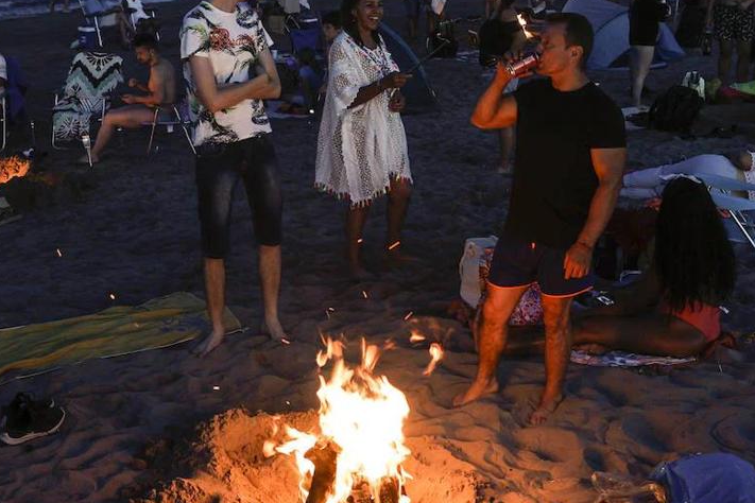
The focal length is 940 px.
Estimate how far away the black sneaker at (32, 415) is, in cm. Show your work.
Opposite edges: (2, 419), (65, 419)
True size parallel to the image plane ~ 31.9 cm
Size in the image = 65 - 2 = 63 px
Distance from the camera = focal length * true size / size in the image = 940 * 31.9 / 63 = 476.0 cm
